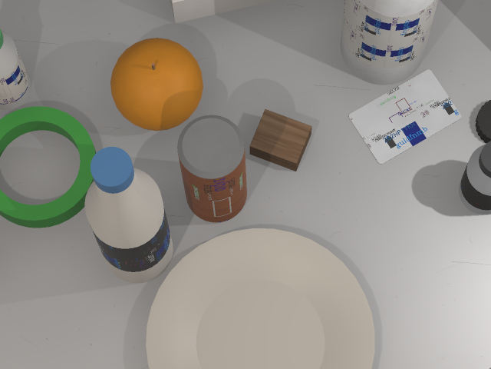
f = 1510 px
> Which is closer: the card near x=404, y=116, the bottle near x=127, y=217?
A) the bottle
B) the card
A) the bottle
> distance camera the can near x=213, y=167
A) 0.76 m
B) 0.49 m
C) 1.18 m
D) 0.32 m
C) 1.18 m
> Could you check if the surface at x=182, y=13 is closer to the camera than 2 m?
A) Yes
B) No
A) Yes
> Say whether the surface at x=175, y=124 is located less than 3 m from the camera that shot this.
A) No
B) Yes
B) Yes
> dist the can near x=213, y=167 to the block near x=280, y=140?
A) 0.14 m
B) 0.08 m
A) 0.14 m
